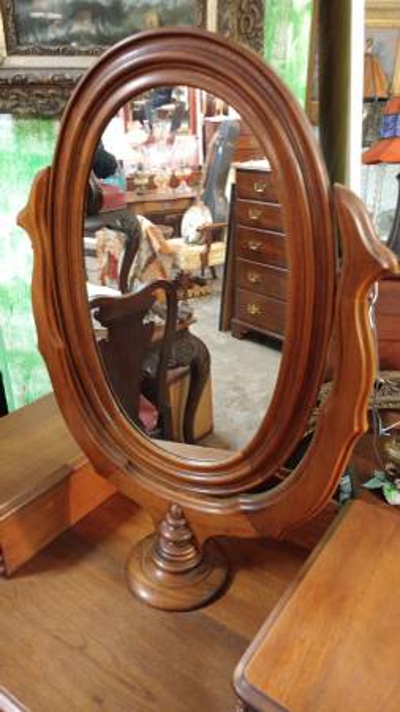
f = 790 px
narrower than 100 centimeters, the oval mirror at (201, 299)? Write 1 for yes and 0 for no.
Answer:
1
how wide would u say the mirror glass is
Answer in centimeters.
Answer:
26.7
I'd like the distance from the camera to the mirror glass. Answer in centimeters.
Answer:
105.4
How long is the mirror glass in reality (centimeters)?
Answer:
49.2
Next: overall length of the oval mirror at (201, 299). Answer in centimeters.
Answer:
72.2
